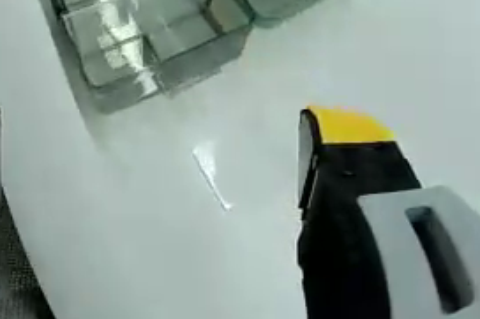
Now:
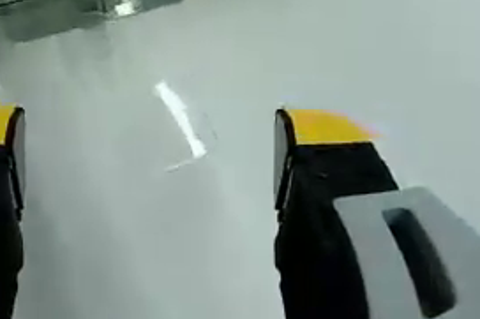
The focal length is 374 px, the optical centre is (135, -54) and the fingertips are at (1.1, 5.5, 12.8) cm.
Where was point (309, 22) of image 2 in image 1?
[345, 57]
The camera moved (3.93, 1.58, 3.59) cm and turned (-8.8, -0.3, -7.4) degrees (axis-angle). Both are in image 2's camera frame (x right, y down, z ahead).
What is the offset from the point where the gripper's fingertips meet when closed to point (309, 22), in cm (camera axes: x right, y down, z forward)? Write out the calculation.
In image 1: (345, 57)
Lens distortion: too large to triangulate
Depth ≈ 22.4 cm
Right of the camera ≈ 11.5 cm
Down from the camera ≈ 5.0 cm
From the fingertips = (right, down, depth) - fingertips = (11.5, 5.0, 22.4) - (1.1, 5.5, 12.8) = (10.4, -0.5, 9.6) cm
Between the fingers? no
